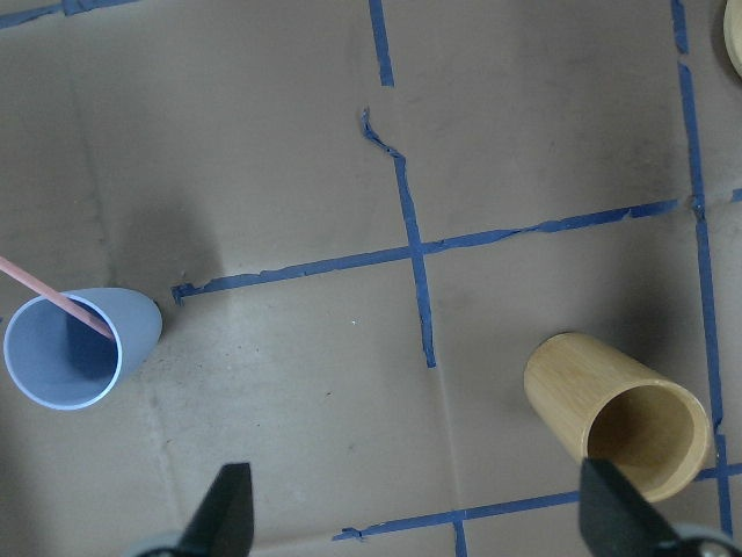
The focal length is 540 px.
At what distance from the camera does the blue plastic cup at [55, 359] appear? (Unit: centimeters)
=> 38.8
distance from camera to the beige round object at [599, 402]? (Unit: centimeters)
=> 33.2
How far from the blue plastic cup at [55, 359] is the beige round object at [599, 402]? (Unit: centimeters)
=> 37.7
